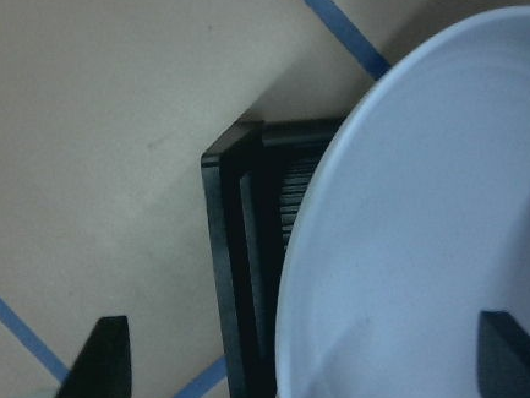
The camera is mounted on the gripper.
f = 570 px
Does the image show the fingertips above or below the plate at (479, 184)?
Below.
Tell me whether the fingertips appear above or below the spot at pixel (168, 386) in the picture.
Above.
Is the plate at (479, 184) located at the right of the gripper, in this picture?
Yes.
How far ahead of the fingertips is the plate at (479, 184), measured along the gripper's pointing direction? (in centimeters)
5.9
